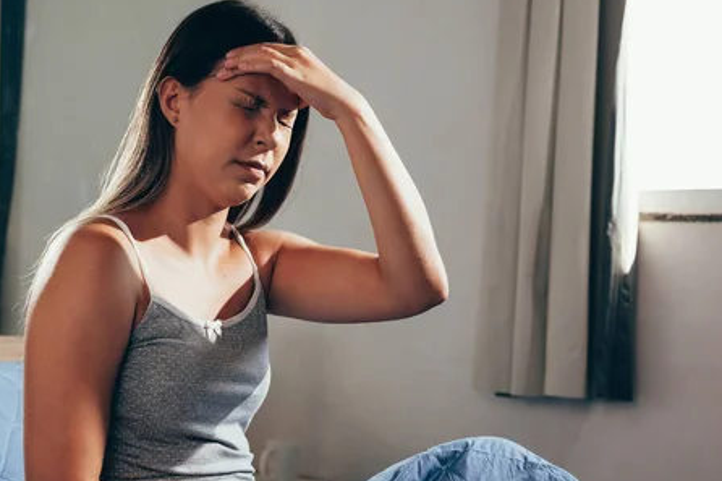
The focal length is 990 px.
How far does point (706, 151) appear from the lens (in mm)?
2399

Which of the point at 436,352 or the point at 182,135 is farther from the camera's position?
the point at 436,352

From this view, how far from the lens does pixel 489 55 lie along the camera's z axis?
2.58 metres

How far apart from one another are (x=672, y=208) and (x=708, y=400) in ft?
1.47

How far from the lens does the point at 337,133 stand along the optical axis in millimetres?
2828

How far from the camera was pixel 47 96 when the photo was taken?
2.19m

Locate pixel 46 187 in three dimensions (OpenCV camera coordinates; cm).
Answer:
(-70, -12, 218)

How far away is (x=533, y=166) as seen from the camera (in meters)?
2.41

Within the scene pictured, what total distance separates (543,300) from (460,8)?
81 centimetres

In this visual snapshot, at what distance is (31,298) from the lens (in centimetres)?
109

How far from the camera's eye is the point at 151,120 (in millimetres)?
1268

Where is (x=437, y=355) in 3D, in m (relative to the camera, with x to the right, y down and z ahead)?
(0.20, 0.30, 2.61)

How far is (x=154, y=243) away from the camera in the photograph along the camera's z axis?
121 cm

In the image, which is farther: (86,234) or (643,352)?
(643,352)

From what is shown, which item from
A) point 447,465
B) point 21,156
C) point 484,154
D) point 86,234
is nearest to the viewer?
point 86,234

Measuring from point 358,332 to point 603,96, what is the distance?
90 centimetres

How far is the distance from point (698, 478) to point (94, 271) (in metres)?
1.66

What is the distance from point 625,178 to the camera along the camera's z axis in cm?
230

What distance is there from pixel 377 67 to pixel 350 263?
1425mm

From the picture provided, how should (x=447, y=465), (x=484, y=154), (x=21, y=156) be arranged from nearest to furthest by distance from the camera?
(x=447, y=465)
(x=21, y=156)
(x=484, y=154)

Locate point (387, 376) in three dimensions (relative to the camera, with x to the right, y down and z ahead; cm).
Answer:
(7, 37, 267)

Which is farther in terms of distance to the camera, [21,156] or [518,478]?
[21,156]

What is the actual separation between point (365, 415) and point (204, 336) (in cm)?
156
